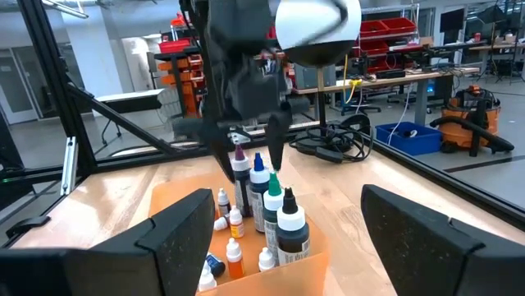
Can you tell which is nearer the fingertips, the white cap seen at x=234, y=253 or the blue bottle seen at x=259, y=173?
The white cap

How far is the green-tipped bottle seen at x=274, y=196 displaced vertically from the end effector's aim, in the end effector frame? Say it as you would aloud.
Down nine centimetres

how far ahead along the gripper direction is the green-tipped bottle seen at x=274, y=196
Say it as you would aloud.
Fifteen centimetres

